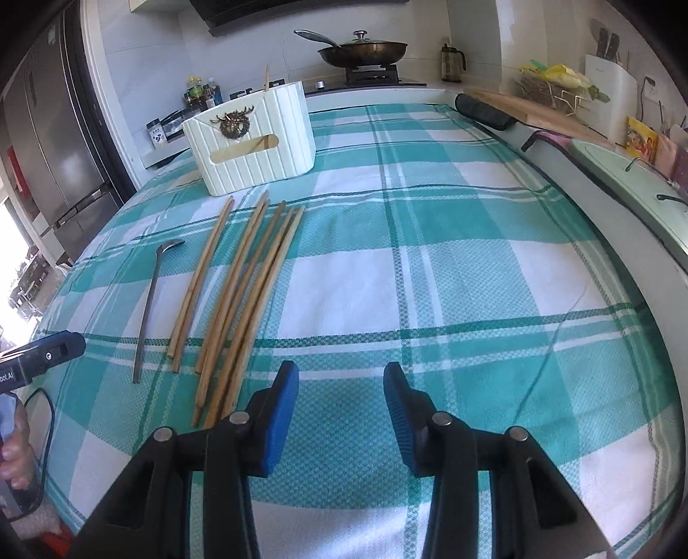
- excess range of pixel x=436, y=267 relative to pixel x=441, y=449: 12.1 cm
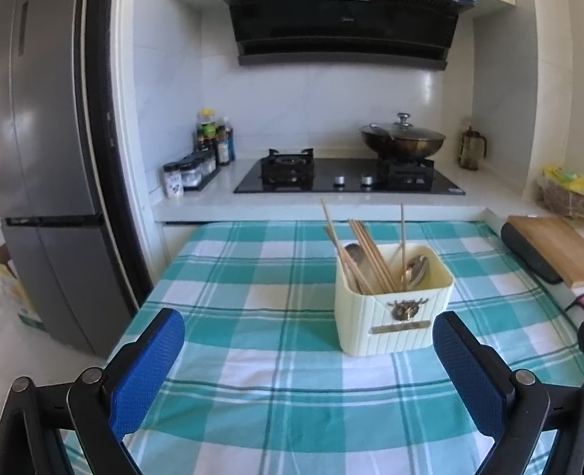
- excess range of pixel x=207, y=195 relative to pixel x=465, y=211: 14.0 cm
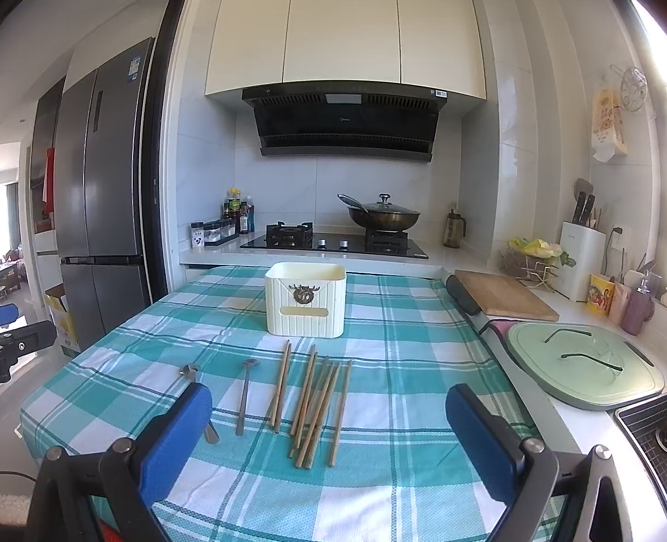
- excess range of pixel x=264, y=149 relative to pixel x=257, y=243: 18.7 cm
